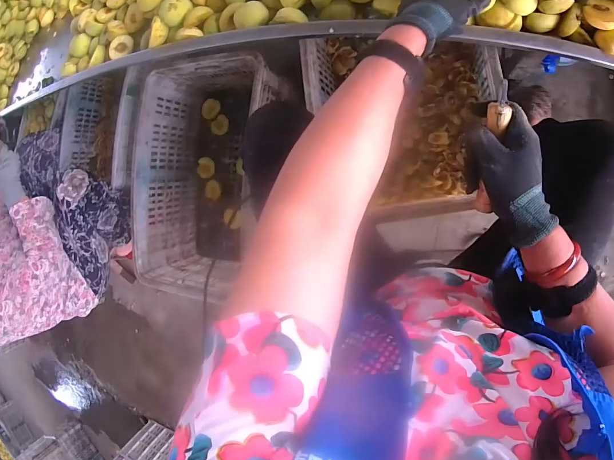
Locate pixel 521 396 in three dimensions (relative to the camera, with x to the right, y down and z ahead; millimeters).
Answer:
(158, 134, 216)

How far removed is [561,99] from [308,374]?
0.882m

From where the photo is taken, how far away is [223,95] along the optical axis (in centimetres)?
97.7

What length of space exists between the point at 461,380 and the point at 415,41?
0.311m

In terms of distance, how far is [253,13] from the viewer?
467 millimetres

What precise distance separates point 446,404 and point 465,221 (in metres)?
0.706

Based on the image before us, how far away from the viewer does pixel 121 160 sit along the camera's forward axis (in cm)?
90.8

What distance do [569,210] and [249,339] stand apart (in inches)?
16.88

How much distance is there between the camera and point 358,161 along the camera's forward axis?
299 millimetres

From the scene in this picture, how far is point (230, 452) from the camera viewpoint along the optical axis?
0.163 metres

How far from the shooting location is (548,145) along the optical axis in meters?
0.418

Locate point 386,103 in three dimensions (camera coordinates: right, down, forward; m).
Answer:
(0.068, -0.117, 0.304)

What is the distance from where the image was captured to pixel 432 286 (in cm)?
38.3

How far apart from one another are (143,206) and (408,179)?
68.6 centimetres

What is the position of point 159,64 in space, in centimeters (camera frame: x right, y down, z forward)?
(-40.5, -39.6, 76.8)

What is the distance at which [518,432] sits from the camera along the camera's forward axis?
7.27 inches

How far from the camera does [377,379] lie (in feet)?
0.755

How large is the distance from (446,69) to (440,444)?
2.401 feet
